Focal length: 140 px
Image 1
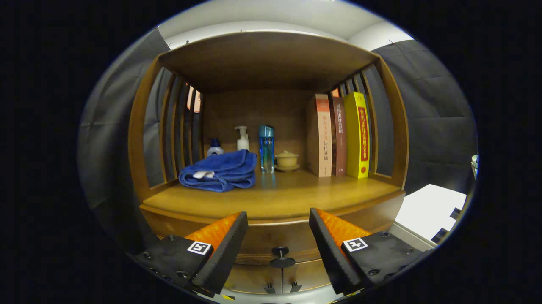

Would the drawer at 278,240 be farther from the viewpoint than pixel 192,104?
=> no
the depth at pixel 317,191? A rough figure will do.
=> It's 0.27m away.
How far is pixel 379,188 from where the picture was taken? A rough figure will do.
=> That's 0.24m.
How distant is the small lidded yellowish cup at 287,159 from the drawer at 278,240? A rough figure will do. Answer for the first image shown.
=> It's about 0.32m.
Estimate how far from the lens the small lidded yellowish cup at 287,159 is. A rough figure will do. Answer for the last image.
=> Around 0.46m.
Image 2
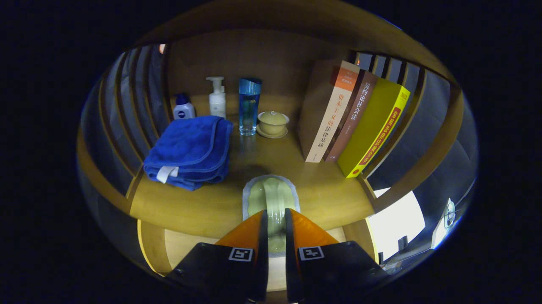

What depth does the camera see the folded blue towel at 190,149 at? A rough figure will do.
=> About 0.22m from the camera.
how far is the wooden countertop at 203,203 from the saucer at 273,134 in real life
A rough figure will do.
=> That's roughly 0.26m.
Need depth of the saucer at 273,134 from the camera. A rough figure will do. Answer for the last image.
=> The saucer at 273,134 sits about 0.37m away.
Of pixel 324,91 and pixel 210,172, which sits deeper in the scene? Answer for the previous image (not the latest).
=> Pixel 324,91 is the farther one.
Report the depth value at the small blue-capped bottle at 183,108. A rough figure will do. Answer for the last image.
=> It's 0.30m away.
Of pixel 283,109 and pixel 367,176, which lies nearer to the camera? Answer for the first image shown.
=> Pretty sure it's pixel 367,176.
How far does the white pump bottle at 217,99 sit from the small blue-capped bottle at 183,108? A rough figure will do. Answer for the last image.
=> Estimated: 0.10m.
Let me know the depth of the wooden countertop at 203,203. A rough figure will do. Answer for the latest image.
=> Approximately 0.21m.
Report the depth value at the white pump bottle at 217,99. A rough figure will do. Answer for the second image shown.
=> The white pump bottle at 217,99 sits about 0.31m away.
